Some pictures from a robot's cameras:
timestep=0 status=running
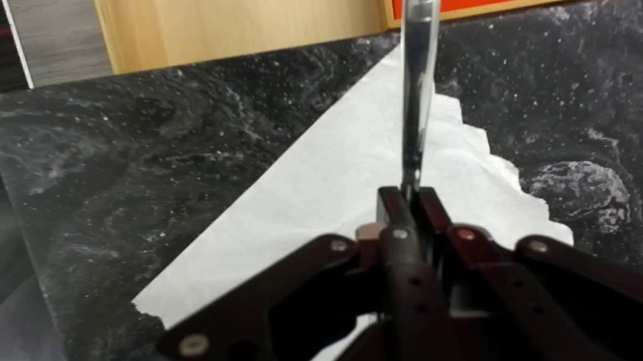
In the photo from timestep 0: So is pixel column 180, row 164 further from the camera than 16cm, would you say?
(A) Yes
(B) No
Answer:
A
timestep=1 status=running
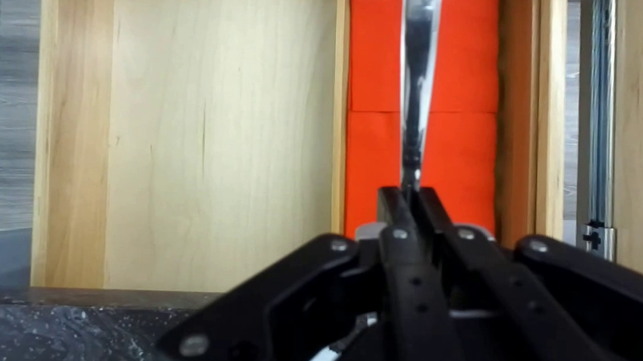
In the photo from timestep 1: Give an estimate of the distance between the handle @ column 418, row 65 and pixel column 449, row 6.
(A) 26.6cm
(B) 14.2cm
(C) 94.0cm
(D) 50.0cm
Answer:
A
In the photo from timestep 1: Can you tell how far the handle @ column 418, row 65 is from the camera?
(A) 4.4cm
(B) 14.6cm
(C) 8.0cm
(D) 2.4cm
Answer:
B
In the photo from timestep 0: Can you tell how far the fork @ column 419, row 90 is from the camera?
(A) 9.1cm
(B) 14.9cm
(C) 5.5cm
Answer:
B
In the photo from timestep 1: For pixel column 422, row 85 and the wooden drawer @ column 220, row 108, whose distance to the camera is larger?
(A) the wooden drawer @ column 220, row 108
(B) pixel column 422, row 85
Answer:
A
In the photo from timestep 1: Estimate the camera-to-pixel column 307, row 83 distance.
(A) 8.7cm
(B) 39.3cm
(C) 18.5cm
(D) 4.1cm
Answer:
B
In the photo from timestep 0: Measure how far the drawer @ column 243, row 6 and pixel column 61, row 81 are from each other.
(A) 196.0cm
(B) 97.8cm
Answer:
B
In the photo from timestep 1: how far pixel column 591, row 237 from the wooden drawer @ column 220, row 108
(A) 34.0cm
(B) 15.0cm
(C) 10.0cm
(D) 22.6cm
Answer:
A
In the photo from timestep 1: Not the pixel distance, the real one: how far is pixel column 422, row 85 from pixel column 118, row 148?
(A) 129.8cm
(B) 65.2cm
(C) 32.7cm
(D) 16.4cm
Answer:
C
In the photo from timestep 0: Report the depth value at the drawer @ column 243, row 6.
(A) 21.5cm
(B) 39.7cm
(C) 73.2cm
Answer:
B
